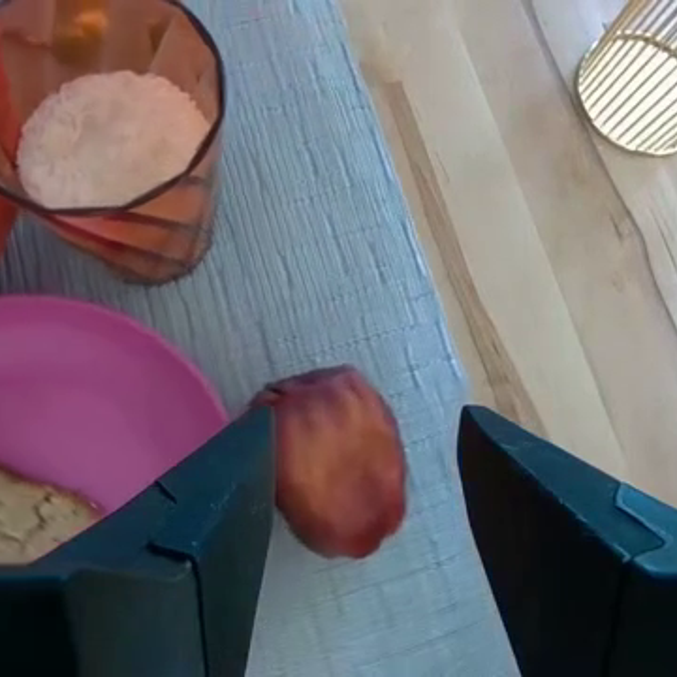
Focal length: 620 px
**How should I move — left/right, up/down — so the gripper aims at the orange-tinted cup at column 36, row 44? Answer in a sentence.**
Lining the jaws up with the orange-tinted cup at column 36, row 44 requires a translation of 110 millimetres left and 78 millimetres up.

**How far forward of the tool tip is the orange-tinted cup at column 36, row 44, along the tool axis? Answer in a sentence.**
The approach-axis offset between the TCP and the orange-tinted cup at column 36, row 44 is 138 millimetres.

